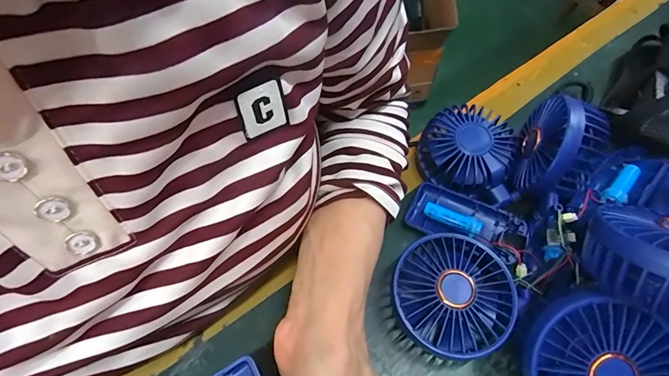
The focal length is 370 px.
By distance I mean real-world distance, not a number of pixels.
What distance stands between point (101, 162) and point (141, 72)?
48mm

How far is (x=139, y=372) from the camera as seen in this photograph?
0.27 meters

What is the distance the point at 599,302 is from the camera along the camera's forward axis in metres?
0.21

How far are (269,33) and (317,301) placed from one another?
13.8 cm

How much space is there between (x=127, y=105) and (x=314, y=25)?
0.287 feet

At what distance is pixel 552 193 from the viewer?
0.954ft

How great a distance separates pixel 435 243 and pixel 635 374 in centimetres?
13.3

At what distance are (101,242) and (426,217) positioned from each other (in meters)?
0.24

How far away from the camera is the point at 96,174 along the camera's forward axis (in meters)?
0.16

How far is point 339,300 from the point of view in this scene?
0.20m

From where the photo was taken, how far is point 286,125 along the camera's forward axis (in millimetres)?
189

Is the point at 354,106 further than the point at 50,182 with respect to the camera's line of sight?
Yes

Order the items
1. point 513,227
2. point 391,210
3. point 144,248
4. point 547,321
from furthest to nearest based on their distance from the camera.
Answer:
point 513,227, point 391,210, point 547,321, point 144,248

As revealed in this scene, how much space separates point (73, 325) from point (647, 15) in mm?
677

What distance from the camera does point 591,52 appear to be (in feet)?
1.44

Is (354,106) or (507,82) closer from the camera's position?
(354,106)

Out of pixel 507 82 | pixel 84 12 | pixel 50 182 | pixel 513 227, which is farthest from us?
pixel 507 82

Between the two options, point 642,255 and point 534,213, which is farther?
point 534,213

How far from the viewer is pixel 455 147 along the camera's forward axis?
0.32m

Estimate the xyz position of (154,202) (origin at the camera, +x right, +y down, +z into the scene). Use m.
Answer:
(-0.082, 0.006, 0.173)

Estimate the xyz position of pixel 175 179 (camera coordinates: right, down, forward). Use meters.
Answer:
(-0.073, -0.004, 0.173)

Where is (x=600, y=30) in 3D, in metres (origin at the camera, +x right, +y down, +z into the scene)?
(0.338, -0.200, 0.454)

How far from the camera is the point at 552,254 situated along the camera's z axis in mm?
298
